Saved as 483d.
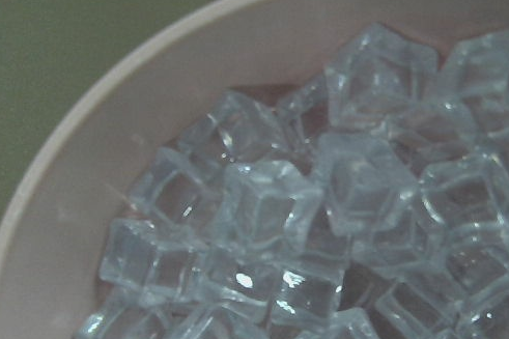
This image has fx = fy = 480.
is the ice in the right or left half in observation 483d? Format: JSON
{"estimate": "right"}

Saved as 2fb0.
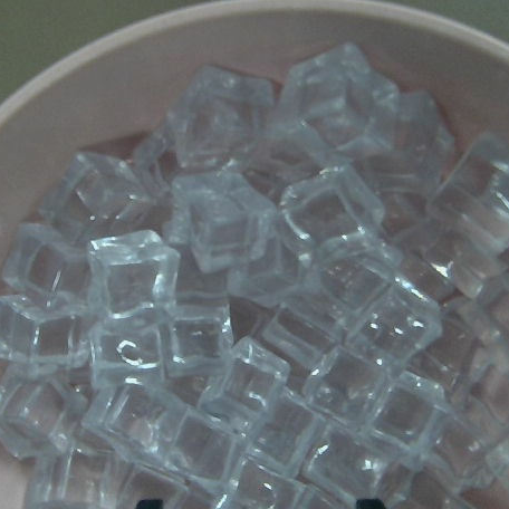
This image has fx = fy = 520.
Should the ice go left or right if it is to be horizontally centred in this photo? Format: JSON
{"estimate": "right"}

